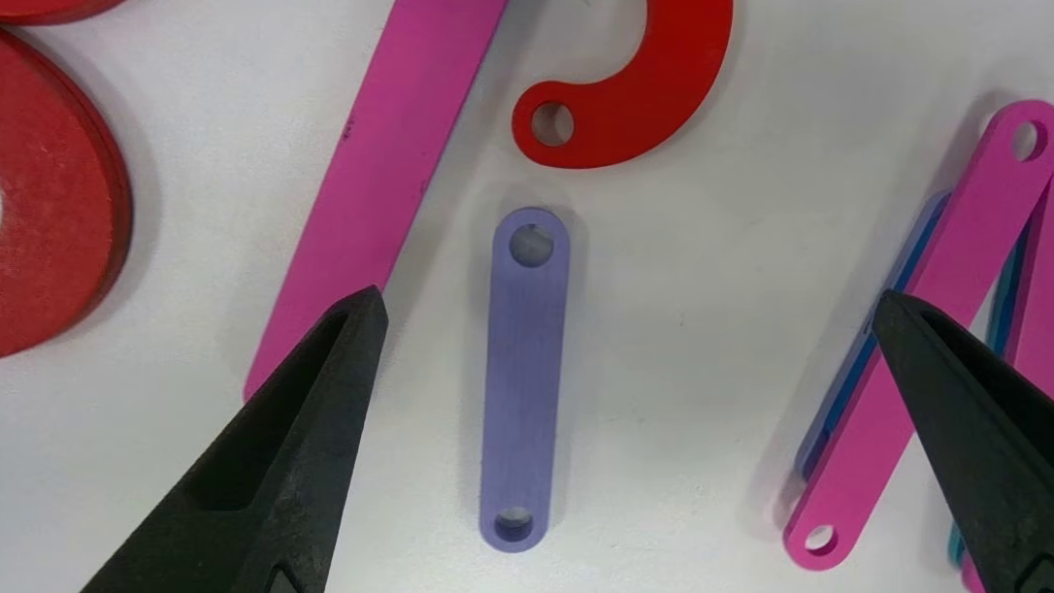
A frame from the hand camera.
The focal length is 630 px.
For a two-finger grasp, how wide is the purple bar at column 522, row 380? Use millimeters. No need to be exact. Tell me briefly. Just about 18 millimeters.
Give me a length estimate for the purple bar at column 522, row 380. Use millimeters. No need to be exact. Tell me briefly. About 87 millimeters.
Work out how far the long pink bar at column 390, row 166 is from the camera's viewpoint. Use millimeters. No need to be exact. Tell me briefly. 130 millimeters or so.
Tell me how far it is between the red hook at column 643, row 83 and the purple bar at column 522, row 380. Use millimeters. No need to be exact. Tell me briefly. 74 millimeters
